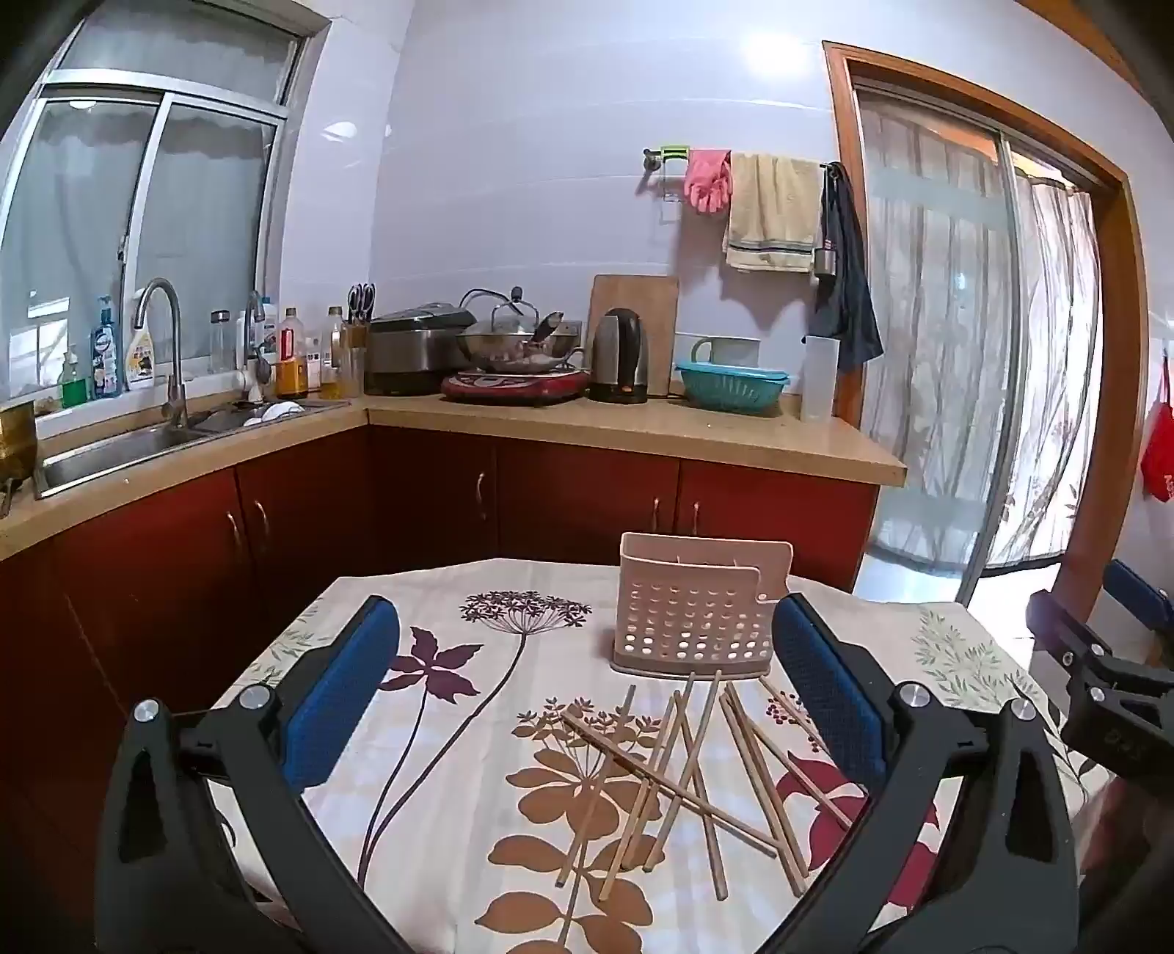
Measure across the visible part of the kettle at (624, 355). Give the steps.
Actual size: about 14.5 cm
Opposite edges: (590, 353), (648, 357)
Size in the image = sqrt((648 - 590)^2 + (357 - 353)^2) = 58 px
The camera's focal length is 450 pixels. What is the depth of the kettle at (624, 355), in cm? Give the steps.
Depth = focal length * actual size / size in the image = 450 * 14.5 / 58 = 112.5 cm
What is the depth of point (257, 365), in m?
1.03
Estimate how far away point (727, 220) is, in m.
1.12
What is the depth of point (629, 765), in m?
0.34
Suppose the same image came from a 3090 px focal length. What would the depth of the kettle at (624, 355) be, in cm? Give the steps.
Depth = focal length * actual size / size in the image = 3090 * 14.5 / 58 = 772.5 cm
